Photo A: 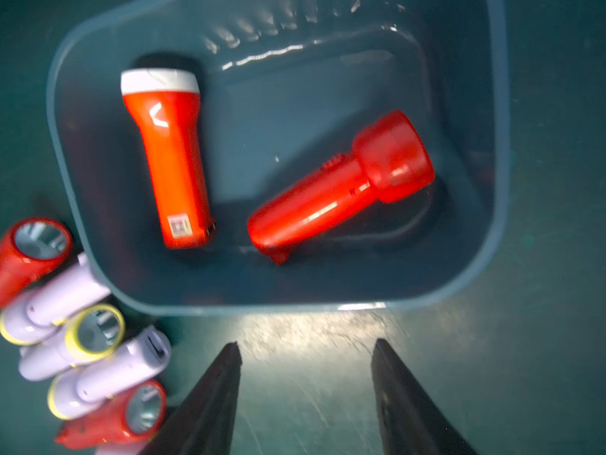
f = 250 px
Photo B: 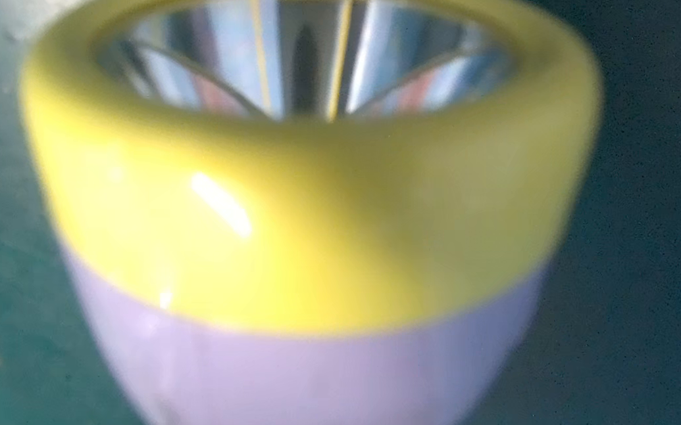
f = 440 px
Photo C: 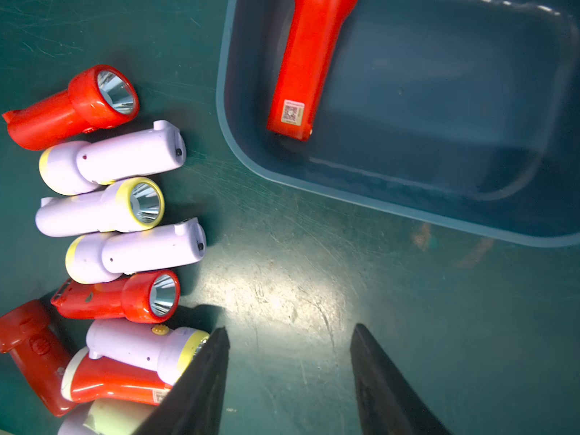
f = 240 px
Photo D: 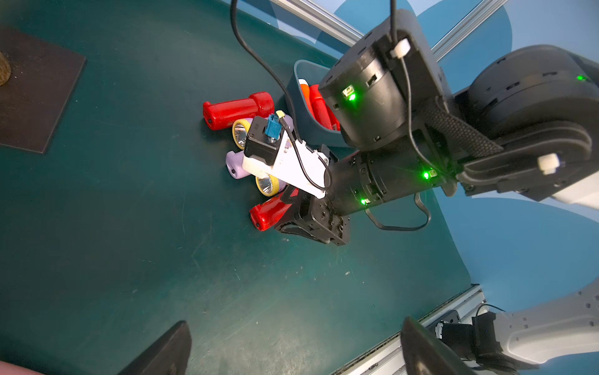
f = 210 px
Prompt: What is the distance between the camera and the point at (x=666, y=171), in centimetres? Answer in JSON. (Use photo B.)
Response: {"estimate_cm": 8.0}

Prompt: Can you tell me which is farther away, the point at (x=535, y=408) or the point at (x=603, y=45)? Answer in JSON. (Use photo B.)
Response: {"estimate": "point at (x=535, y=408)"}

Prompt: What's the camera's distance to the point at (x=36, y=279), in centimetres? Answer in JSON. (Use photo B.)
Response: {"estimate_cm": 8.2}

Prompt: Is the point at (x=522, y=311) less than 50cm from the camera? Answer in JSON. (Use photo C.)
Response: {"estimate": true}

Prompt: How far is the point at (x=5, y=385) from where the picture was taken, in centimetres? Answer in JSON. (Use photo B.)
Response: {"estimate_cm": 9.7}

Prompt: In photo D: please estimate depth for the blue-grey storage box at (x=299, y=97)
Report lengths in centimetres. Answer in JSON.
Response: {"estimate_cm": 40.3}

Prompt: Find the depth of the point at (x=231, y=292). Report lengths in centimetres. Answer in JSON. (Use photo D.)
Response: {"estimate_cm": 27.7}

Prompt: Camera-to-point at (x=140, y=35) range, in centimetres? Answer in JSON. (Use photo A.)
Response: {"estimate_cm": 14.8}

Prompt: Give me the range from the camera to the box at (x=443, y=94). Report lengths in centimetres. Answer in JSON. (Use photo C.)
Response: {"estimate_cm": 19.6}

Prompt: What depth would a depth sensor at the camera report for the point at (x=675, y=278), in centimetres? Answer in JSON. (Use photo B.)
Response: {"estimate_cm": 9.2}

